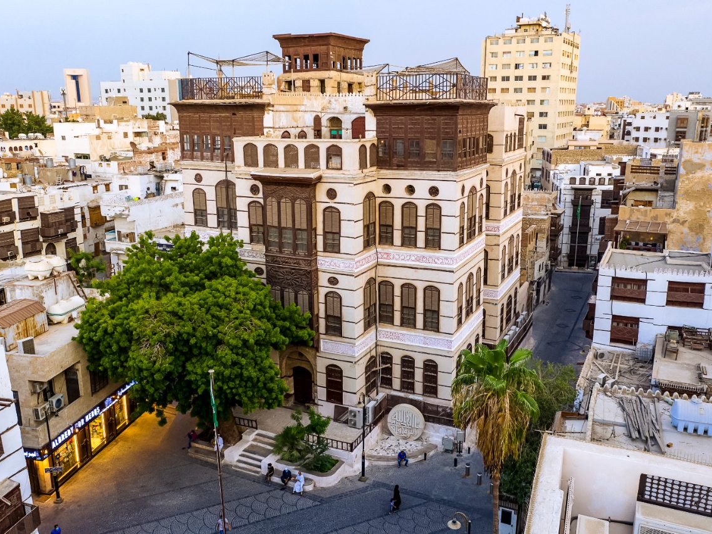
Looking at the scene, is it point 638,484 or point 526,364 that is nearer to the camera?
point 638,484

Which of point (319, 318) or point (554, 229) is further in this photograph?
point (554, 229)

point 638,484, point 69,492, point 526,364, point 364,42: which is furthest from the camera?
point 364,42

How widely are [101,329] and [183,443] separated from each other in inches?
388

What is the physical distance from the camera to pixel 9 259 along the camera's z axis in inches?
2154

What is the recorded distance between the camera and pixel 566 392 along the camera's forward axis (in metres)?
29.9

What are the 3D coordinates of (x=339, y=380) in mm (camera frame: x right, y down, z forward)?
(-977, 6652, 36312)

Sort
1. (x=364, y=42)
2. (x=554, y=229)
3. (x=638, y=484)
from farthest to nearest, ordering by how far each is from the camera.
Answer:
(x=554, y=229), (x=364, y=42), (x=638, y=484)

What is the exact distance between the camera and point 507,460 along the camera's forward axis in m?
27.2

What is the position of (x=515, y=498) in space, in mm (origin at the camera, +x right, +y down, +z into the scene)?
(7007, 10173, 27133)

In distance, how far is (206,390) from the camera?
31.6 metres

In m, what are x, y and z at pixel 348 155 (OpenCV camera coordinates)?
(-0.39, -5.95, 33.03)

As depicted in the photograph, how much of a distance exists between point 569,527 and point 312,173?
2199cm

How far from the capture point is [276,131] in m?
40.0

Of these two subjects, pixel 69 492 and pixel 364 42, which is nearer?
pixel 69 492

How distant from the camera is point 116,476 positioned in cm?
3349

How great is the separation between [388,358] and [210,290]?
11695 mm

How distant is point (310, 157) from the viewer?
112 feet

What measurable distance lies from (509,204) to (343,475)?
22.8 m

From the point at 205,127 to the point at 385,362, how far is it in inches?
742

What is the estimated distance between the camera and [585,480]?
1834 centimetres

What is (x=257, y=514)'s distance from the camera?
99.9ft

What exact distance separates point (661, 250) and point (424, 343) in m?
20.8
